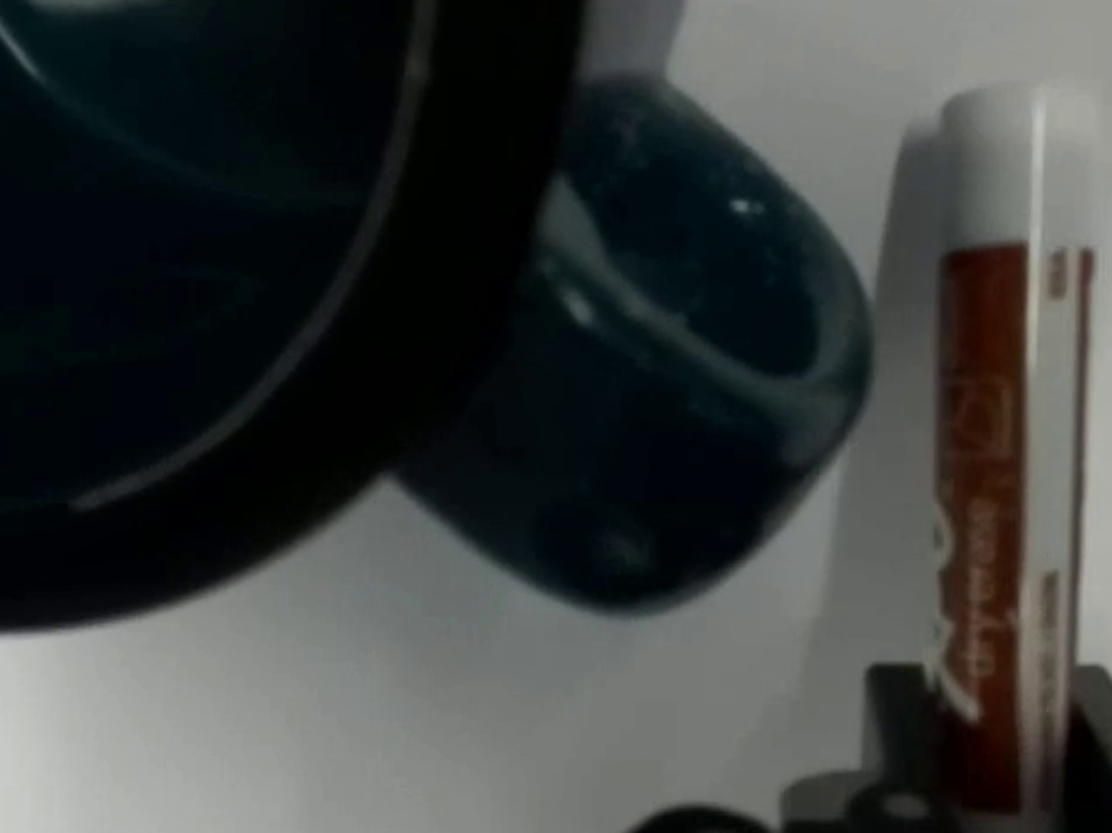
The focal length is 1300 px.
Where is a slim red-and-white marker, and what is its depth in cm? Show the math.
Location: (1013, 126)
Opposite edges: (936, 521), (1079, 525)
Size in pixels = √((1079 - 936)² + (525 - 521)²) = 143 px
Actual size ≈ 1.6 cm
Depth = focal length · actual size / size in pixels = 1300 · 1.6 / 143 = 14.5 cm
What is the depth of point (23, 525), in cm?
8.6
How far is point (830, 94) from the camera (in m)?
0.15
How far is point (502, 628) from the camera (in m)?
0.20
